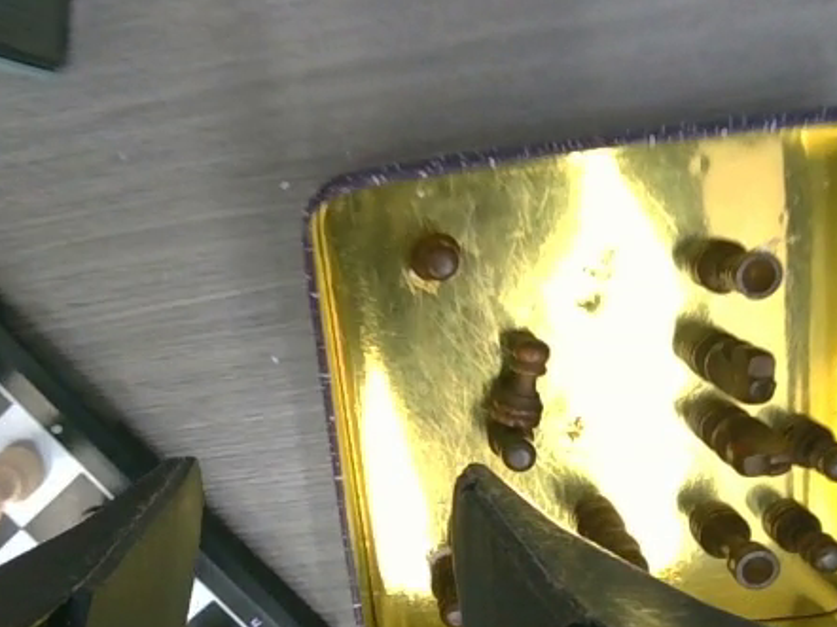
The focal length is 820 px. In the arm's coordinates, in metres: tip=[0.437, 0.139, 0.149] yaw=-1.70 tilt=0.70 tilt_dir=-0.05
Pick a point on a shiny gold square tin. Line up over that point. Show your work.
Shiny gold square tin: at (834, 186)
Going straight down, the gripper lands at: (344, 396)
Gap right in the picture ≈ 0.149 m
Gap up in the picture ≈ 0.059 m
Picture right, in the arm's axes = (cos(yaw), sin(yaw)) = (cos(-1.70), sin(-1.70)) = (-0.129, -0.992)
Picture up, in the arm's axes = (-sin(yaw), cos(yaw)) = (0.992, -0.129)
Move = gap right · picture right + gap up · picture up = 0.149 · (-0.129, -0.992) + 0.059 · (0.992, -0.129) = (0.039, -0.155) m
New position = tip + move = (0.437, 0.139) + (0.039, -0.155) = (0.476, -0.016) m
Distance to move = √(0.039² + (-0.155)²) = 0.160 m
Lined up before the move (within 0.02 m)? 0.160 ≥ 0.02, so no
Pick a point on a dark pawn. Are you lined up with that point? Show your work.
Dark pawn: at (716, 523)
Going straight down, the gripper lands at: (344, 396)
Gap right in the picture ≈ 0.123 m
Gap up in the picture ≈ -0.052 m
Picture right, in the arm's axes = (cos(yaw), sin(yaw)) = (cos(-1.70), sin(-1.70)) = (-0.129, -0.992)
Picture up, in the arm's axes = (-sin(yaw), cos(yaw)) = (0.992, -0.129)
Move = gap right · picture right + gap up · picture up = 0.123 · (-0.129, -0.992) + (-0.052) · (0.992, -0.129) = (-0.067, -0.115) m
New position = tip + move = (0.437, 0.139) + (-0.067, -0.115) = (0.370, 0.024) m
Distance to move = √((-0.067)² + (-0.115)²) = 0.133 m
Lined up (within 0.02 m)? 0.133 ≥ 0.02, so no
